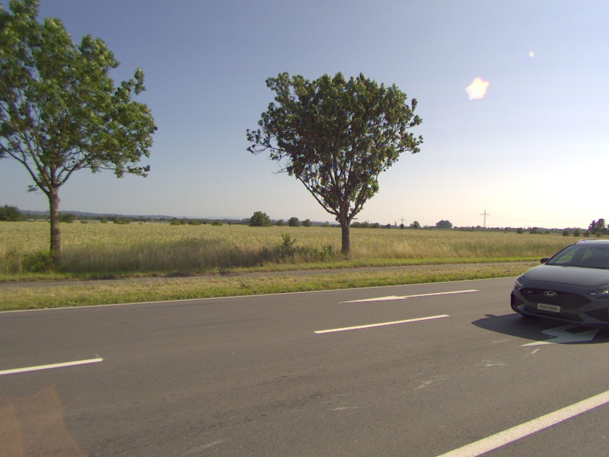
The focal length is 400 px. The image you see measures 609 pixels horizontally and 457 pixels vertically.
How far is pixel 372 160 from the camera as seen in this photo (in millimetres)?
20263

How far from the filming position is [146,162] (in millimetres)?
17235

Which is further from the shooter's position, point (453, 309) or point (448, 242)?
point (448, 242)

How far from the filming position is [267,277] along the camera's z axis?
1271 cm

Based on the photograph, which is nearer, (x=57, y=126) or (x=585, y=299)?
(x=585, y=299)

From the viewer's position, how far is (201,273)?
600 inches

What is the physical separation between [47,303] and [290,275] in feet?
24.7

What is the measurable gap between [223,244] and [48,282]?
37.9 ft

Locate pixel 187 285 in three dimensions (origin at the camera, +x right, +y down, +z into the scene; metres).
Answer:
(-3.24, 1.51, 10.96)

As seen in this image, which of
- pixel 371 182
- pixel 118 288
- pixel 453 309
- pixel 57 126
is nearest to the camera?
pixel 453 309

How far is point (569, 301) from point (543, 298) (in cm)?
36

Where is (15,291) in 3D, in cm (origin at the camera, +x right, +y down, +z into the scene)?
(-676, 142, 914)

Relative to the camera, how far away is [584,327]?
257 inches

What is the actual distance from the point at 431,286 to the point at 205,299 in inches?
259

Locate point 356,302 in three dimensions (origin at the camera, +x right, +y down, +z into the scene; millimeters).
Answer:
(1109, 1521, 8573)

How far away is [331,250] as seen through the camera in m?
22.6

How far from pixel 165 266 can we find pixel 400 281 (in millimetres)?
9995

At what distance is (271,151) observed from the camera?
20.8 metres

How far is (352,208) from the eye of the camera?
22592 mm

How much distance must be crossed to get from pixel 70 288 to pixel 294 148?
13.4m

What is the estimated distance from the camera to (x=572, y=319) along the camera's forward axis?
712 cm

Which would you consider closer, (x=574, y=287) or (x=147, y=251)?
(x=574, y=287)

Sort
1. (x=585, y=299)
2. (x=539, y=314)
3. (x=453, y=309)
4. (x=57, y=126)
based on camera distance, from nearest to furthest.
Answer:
(x=585, y=299), (x=539, y=314), (x=453, y=309), (x=57, y=126)
